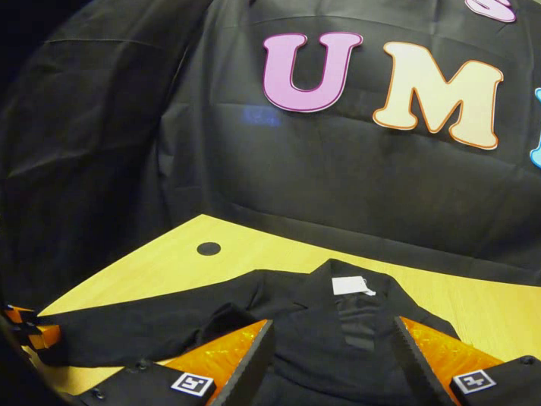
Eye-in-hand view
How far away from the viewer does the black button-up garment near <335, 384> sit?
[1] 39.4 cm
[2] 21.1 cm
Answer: [2]
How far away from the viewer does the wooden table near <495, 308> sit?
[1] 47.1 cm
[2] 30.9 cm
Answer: [2]
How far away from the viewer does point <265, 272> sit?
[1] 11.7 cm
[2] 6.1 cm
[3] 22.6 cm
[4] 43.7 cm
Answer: [4]
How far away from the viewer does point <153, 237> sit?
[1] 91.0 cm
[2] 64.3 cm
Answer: [1]
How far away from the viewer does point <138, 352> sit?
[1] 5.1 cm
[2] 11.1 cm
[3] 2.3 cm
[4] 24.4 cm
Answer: [4]
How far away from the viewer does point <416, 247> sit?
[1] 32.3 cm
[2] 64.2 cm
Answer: [2]
